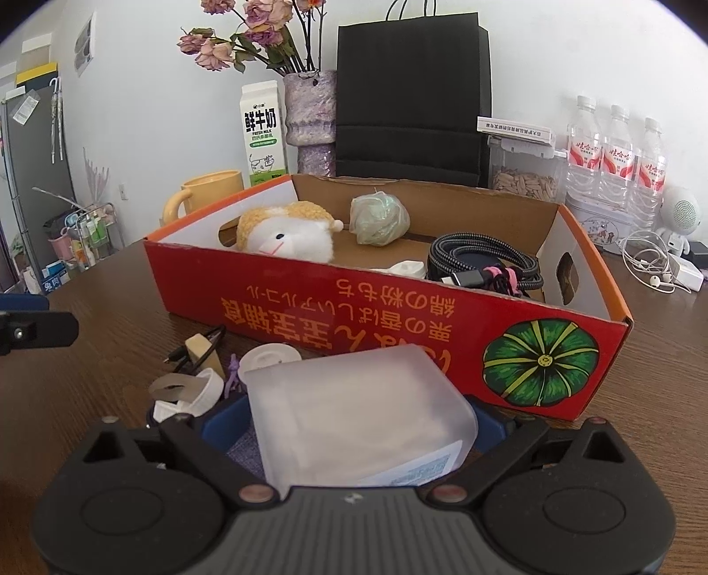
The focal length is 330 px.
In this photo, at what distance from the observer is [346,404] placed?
0.113 m

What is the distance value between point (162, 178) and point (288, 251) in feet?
3.756

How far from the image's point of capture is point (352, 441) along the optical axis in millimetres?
100

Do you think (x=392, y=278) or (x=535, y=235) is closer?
(x=392, y=278)

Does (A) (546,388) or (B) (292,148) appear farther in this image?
(B) (292,148)

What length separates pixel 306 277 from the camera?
0.167 metres

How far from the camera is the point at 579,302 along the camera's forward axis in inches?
6.97

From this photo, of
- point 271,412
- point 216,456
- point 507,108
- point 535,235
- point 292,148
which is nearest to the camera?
point 216,456

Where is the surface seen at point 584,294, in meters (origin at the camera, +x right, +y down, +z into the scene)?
(0.145, -0.016, 0.171)

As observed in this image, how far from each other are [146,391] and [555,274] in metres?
0.329

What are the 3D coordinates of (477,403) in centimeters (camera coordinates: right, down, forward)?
(4.6, 3.1, 11.5)

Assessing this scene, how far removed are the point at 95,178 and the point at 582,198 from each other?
222.1 cm

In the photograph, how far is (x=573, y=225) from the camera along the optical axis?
22.6cm

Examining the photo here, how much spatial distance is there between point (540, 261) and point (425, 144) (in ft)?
0.875

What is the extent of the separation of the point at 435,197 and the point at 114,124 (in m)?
1.596

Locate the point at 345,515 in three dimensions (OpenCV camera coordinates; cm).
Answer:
(-0.2, 3.4, 5.0)

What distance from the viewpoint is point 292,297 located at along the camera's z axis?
0.594 ft

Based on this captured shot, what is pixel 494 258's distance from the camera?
0.850 feet

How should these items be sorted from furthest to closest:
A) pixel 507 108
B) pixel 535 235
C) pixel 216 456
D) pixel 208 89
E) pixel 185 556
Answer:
pixel 208 89, pixel 507 108, pixel 535 235, pixel 216 456, pixel 185 556

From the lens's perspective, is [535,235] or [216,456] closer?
[216,456]

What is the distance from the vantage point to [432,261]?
22.7 cm

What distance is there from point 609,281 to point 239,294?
0.221 metres

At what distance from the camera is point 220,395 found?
0.152 metres
